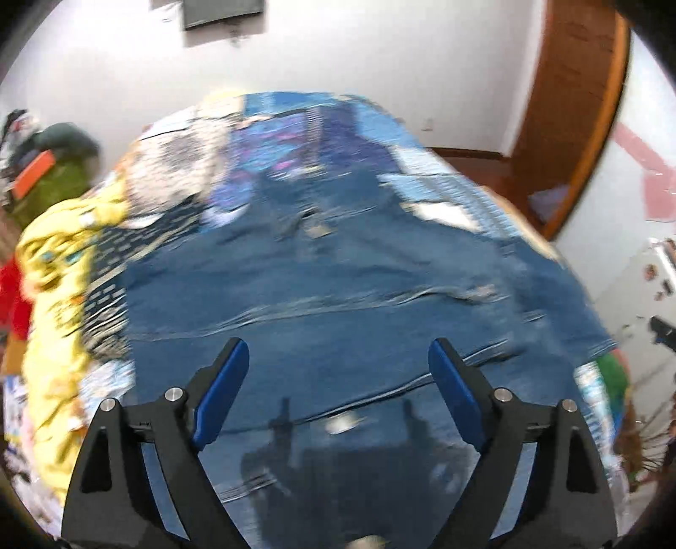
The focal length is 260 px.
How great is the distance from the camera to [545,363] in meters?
0.205

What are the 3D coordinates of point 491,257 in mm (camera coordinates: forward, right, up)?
(304, 202, 20)

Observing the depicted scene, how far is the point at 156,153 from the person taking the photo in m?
0.410

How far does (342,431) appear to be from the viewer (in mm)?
174

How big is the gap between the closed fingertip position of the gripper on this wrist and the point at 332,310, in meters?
0.117

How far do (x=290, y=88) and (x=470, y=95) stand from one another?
48.06 inches

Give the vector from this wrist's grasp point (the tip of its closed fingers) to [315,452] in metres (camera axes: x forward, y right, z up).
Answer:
(0.031, -0.018, -0.100)

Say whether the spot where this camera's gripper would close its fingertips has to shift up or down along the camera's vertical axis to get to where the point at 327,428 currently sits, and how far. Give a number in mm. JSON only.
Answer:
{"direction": "down", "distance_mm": 87}

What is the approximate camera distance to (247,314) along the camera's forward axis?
0.244m

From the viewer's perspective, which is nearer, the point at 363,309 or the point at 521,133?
the point at 363,309

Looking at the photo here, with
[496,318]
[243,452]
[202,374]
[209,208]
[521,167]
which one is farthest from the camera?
[521,167]

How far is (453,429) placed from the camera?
16.5cm

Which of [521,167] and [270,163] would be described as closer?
[270,163]

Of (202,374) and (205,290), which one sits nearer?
(202,374)

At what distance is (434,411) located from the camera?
18.3cm

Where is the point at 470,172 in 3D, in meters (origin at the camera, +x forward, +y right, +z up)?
(1.577, 0.926, 0.709)

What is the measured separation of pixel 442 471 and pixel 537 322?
0.217 m

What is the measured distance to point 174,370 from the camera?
0.216 metres

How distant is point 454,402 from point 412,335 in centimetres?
15.9

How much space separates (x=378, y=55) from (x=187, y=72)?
1.022m

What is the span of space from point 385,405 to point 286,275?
162 millimetres

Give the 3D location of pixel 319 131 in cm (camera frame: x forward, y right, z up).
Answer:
(47.9, -4.0, 28.8)

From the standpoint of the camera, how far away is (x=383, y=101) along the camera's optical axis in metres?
1.304

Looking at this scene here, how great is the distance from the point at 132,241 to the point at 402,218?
41.5 cm

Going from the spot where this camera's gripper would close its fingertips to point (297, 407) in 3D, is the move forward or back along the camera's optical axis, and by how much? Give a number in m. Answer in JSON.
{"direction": "forward", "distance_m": 0.060}

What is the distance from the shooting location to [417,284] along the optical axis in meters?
0.276

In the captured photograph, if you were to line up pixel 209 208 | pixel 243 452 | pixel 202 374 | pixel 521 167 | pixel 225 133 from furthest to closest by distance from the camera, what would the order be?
pixel 521 167 → pixel 225 133 → pixel 209 208 → pixel 243 452 → pixel 202 374
